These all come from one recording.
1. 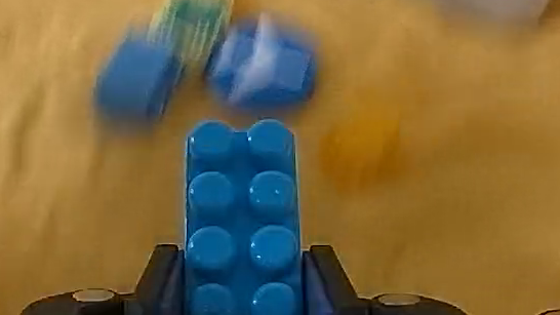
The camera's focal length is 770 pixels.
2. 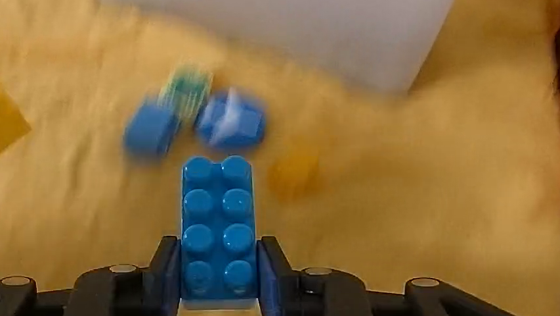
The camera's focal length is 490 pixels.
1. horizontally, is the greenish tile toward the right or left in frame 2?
left
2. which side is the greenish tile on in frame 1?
left
